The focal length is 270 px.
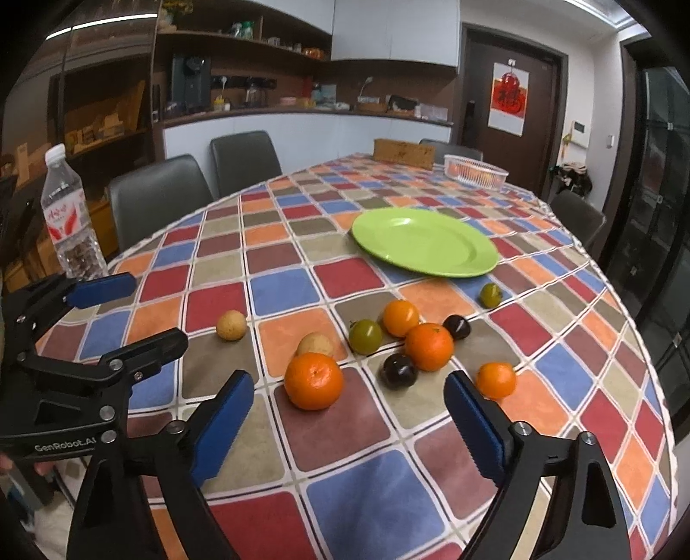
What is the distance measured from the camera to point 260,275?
0.30 m

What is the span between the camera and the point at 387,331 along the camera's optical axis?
9.37 inches

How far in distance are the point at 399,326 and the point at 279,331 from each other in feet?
0.35

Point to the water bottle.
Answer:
(71, 216)

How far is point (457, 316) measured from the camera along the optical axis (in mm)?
228

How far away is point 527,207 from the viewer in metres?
0.70

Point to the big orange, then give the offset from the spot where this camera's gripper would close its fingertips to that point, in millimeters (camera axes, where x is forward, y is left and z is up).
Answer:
(314, 380), offset (29, 23, -16)

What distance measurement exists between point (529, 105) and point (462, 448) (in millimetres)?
2684

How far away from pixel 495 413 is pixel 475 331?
0.590 ft

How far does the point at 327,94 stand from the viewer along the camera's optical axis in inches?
76.34

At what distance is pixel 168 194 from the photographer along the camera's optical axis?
693 mm

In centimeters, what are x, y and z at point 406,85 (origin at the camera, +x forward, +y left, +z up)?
(167.6, -48.2, 178.4)

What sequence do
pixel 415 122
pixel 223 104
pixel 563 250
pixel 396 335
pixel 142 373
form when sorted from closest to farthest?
pixel 142 373, pixel 396 335, pixel 563 250, pixel 223 104, pixel 415 122

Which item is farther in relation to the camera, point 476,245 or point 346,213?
point 346,213

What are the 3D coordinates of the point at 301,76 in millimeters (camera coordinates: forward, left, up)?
(1728, 425, 1949)

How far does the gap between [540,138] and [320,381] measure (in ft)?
8.82

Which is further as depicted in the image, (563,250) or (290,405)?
(563,250)

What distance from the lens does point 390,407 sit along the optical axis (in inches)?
6.98

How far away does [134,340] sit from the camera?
8.00 inches
